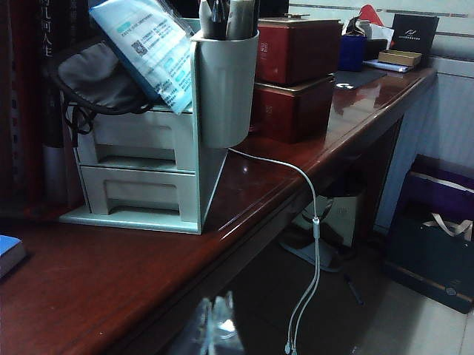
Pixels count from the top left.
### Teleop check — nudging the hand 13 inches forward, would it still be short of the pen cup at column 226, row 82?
no

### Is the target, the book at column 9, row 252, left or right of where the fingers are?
left

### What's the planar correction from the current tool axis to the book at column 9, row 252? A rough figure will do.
left by 8 inches and down by 5 inches

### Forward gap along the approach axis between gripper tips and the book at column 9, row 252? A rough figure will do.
approximately 6 inches

